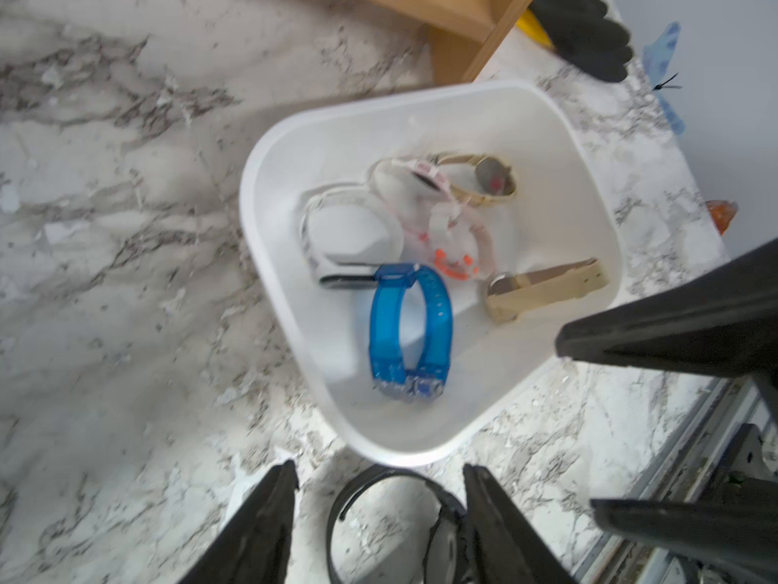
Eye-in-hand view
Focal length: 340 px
1. How much space is there between your fingertips and the blue watch at [383, 329], in millimetres?
Approximately 96 millimeters.
